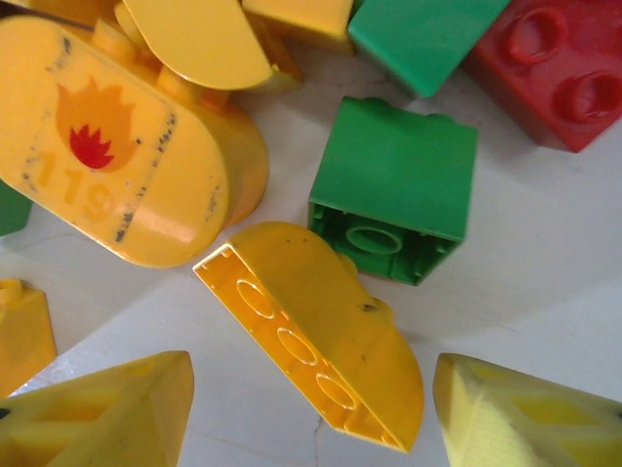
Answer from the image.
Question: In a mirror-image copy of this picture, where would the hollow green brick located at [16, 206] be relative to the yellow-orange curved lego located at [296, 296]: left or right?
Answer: right

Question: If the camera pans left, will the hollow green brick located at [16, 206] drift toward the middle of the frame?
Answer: yes

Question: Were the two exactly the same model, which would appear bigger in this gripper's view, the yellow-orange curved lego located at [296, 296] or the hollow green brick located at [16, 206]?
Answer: the yellow-orange curved lego

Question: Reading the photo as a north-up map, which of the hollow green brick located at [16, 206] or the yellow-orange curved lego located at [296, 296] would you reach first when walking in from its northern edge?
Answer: the hollow green brick

